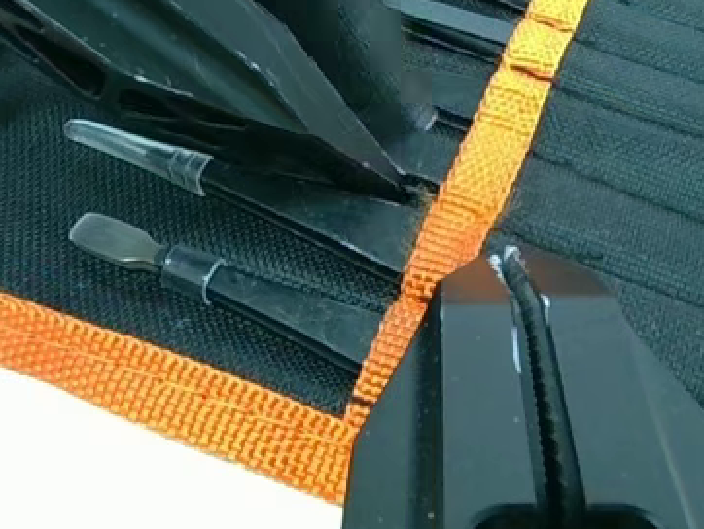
Report the depth value at pixel x=370, y=195.

112 millimetres

Is pixel x=677, y=4 in excess of 60 millimetres from the lens? Yes or no?

Yes

Depth reading at pixel x=467, y=166?

114 millimetres

Estimate how far from the lens pixel x=397, y=423 is.

66 millimetres

